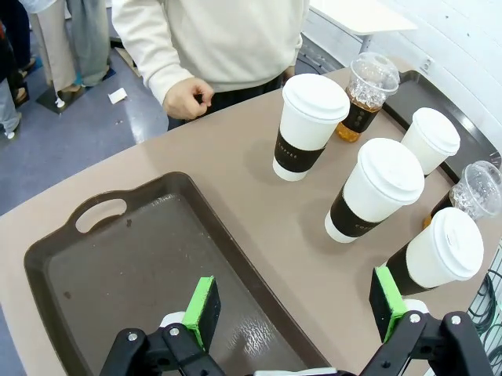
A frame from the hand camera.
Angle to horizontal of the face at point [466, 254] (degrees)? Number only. 4
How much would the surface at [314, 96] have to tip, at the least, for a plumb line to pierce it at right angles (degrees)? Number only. 1
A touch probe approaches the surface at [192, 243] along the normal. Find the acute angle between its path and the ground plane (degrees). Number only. 89
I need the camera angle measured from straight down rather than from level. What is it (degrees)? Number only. 33
